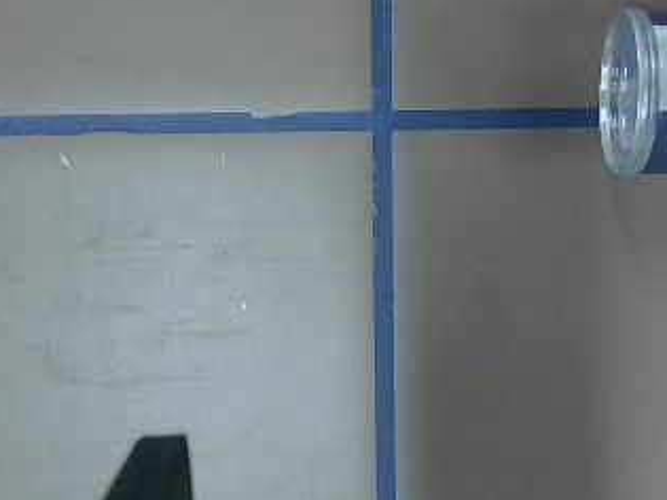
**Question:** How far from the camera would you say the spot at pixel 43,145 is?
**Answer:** 49.0 centimetres

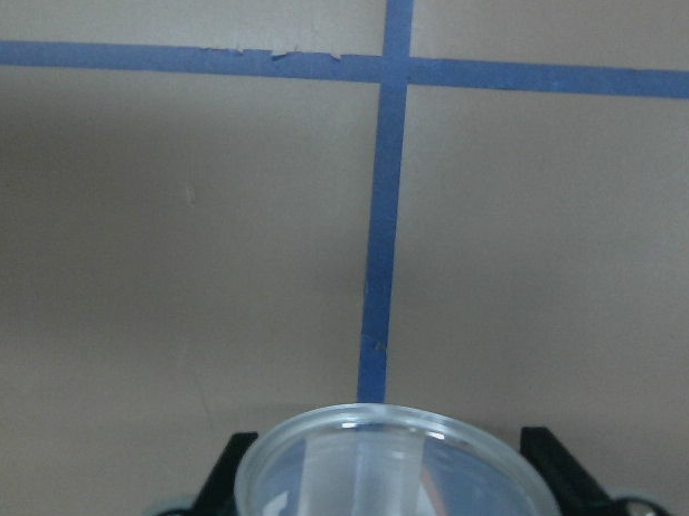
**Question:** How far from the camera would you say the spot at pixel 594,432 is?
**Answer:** 18.2 centimetres

